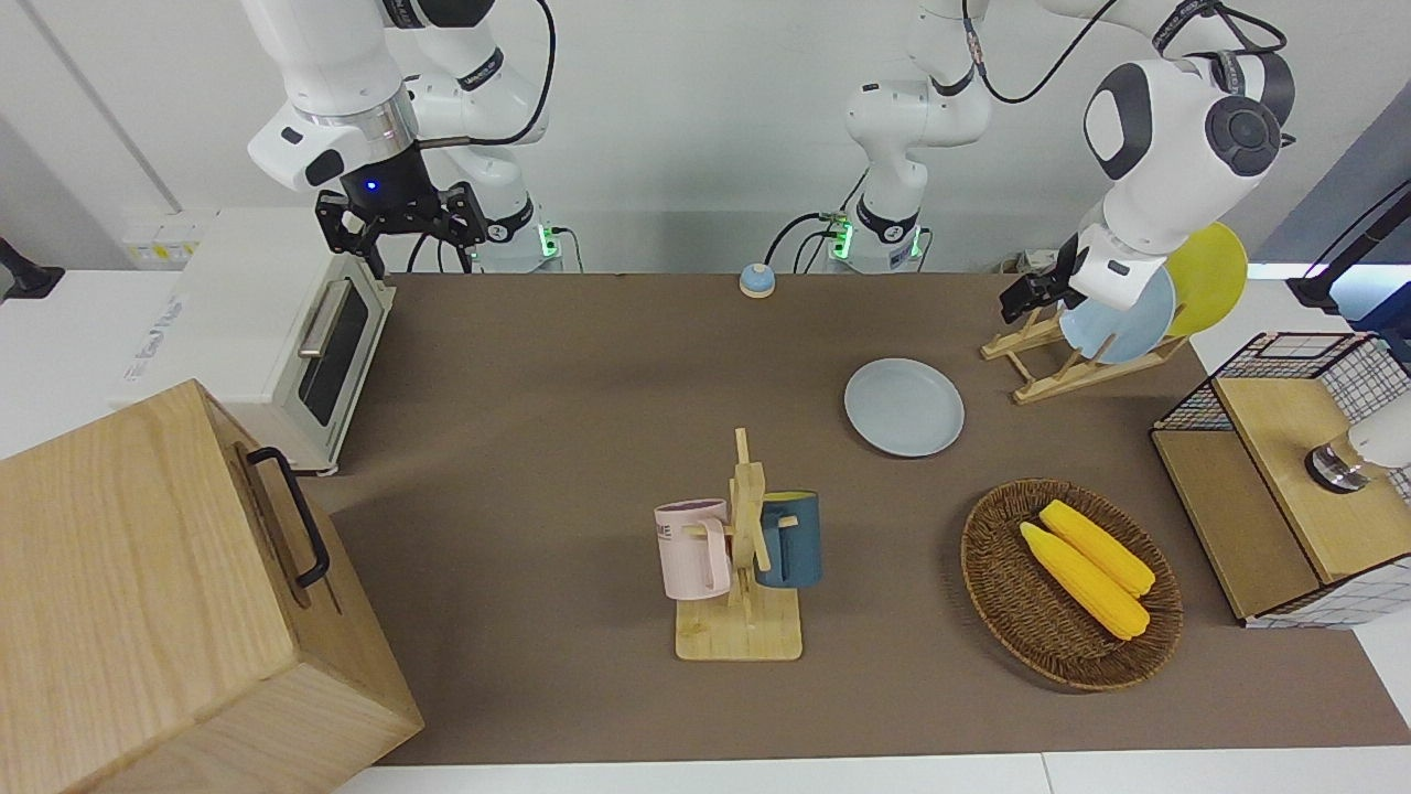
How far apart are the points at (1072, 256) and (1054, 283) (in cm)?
4.7
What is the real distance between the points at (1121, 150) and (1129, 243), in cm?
9.3
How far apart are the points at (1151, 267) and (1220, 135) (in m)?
0.151
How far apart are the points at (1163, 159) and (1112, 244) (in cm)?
9.9
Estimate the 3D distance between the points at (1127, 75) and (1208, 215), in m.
0.154
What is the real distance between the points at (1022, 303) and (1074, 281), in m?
0.108
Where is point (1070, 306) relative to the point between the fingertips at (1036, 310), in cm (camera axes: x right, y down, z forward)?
4.4, -0.6, -0.2
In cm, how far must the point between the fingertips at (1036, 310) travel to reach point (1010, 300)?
8.6
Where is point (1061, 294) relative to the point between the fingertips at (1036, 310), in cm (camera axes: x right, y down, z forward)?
-1.4, -0.7, -8.7
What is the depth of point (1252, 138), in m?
0.572
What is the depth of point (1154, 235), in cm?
66.2
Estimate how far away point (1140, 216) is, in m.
0.657
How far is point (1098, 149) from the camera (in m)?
0.674
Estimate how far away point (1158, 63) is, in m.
0.637
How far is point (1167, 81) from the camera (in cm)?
62.2
